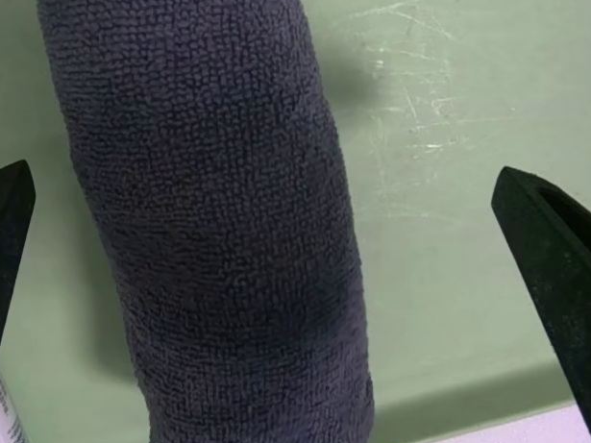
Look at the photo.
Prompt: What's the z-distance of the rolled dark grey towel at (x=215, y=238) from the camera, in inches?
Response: 4.4in.

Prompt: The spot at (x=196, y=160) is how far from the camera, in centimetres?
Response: 10.5cm.

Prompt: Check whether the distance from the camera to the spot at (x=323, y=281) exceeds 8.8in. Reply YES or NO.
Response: NO.

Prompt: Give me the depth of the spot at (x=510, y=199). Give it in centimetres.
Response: 12.3cm.

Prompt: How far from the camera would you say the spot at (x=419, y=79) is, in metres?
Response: 0.158m.

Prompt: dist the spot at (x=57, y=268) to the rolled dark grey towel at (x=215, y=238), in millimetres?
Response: 66mm.

